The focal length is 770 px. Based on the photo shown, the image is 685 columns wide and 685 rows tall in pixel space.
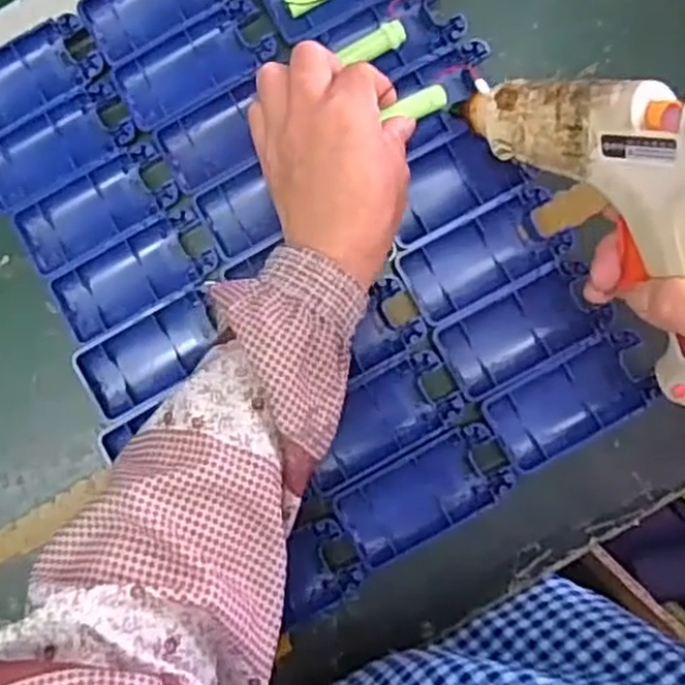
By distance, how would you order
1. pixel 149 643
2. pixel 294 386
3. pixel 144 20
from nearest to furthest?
pixel 149 643 < pixel 294 386 < pixel 144 20

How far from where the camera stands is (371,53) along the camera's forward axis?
428mm

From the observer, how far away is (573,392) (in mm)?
450

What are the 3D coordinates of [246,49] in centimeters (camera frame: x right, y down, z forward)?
(-5.6, -17.2, 42.9)

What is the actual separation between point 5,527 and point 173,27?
30.7 centimetres

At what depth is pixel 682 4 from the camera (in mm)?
444

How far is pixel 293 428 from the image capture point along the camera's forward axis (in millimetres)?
348

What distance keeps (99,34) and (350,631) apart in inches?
14.57

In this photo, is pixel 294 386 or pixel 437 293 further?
pixel 437 293

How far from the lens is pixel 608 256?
376 millimetres

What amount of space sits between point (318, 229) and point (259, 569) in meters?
0.15

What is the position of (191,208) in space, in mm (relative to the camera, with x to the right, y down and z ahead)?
(-87, -78, 431)

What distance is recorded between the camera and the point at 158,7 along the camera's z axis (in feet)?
1.41

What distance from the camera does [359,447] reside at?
0.45 metres

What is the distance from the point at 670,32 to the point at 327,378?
0.29m

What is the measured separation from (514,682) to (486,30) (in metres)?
0.33

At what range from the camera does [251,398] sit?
34.5 centimetres

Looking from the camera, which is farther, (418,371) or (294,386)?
(418,371)

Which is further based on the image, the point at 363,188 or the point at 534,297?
the point at 534,297

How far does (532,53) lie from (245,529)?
31.0cm

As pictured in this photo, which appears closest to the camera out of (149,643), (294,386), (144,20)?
(149,643)

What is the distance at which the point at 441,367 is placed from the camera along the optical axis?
442 millimetres

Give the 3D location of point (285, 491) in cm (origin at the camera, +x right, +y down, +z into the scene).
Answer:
(-2.7, 6.5, 35.8)
